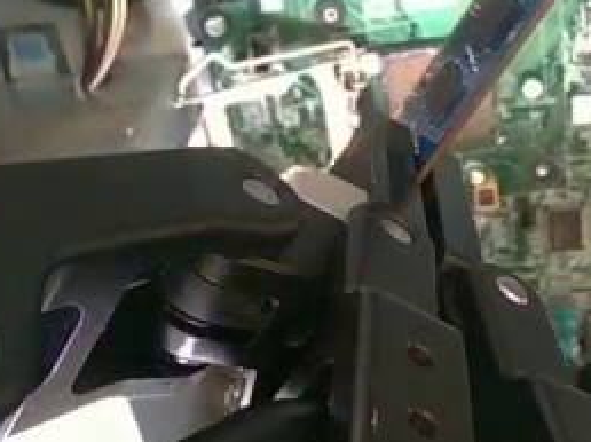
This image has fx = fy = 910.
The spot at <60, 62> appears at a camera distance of 14 in.
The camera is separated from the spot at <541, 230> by 15 in.
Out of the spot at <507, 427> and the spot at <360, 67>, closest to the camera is the spot at <507, 427>.
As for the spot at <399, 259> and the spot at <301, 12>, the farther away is the spot at <301, 12>.
